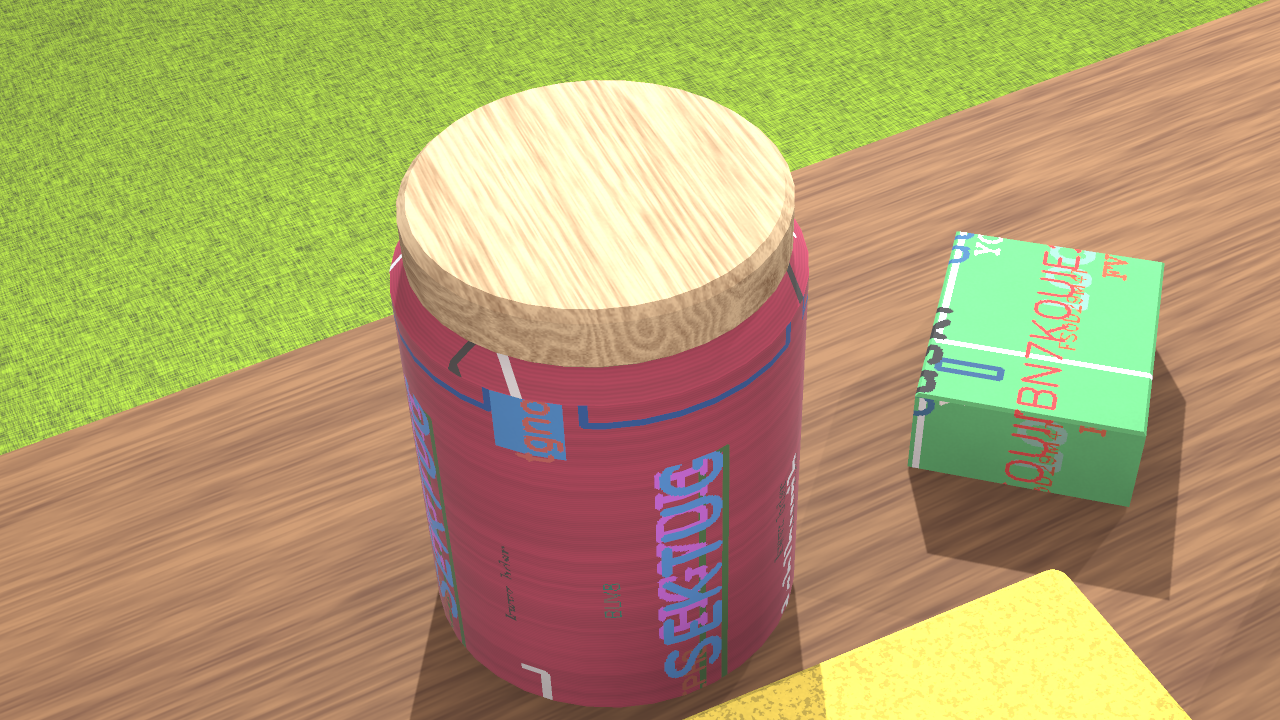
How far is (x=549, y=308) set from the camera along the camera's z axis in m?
0.327

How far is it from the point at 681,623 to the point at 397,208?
4.41 inches

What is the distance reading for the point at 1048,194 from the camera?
55.2 centimetres

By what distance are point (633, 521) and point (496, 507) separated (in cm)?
3.0

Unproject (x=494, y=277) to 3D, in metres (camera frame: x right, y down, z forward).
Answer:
(-0.028, -0.016, 0.334)

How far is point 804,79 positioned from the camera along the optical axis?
219.8 centimetres

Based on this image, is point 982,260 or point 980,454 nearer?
point 980,454

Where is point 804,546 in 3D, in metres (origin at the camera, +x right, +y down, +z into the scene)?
(0.042, 0.048, 0.445)

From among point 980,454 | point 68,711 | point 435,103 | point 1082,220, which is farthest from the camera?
point 435,103

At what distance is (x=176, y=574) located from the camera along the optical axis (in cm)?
44.3

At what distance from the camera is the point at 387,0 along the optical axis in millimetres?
2370

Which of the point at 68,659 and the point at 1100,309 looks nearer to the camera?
the point at 68,659

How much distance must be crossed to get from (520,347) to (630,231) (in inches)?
1.30

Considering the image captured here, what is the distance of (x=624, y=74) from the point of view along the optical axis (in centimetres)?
221.8

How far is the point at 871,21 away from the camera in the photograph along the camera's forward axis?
7.533ft

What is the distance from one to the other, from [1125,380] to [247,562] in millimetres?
232

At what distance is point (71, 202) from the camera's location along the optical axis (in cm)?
204.7

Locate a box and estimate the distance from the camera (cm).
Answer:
[1039,368], 45.2 cm
